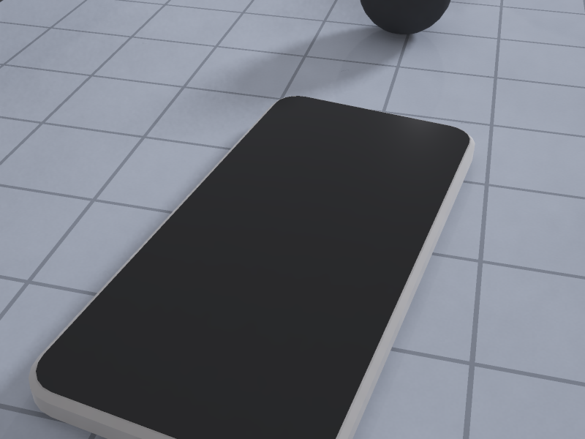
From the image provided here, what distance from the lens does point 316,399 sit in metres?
0.170

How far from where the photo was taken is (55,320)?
20.1 centimetres

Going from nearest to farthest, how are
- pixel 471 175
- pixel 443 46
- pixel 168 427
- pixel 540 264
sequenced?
pixel 168 427 < pixel 540 264 < pixel 471 175 < pixel 443 46

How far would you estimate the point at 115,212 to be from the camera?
0.240 meters

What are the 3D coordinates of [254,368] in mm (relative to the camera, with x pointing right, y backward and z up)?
(-9, -177, -35)

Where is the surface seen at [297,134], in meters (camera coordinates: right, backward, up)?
(0.002, -0.263, 0.030)

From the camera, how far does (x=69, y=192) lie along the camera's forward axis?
24.8cm

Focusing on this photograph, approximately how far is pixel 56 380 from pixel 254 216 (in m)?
0.076

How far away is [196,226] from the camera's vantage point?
0.220 metres

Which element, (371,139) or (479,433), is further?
(371,139)

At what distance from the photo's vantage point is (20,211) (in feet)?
0.787

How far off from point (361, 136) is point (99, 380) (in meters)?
0.129

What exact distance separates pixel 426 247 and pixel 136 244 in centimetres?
8.6

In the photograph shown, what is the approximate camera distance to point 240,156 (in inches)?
9.87

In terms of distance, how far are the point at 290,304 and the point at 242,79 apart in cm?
14.6

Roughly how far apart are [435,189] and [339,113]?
0.183 ft

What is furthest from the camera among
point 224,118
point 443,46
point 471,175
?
point 443,46

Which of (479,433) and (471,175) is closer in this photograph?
(479,433)

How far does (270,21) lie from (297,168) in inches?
5.62

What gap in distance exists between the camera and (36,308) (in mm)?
204

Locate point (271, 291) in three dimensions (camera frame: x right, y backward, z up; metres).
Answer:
(-0.005, -0.198, -0.019)

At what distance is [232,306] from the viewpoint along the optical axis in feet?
0.635
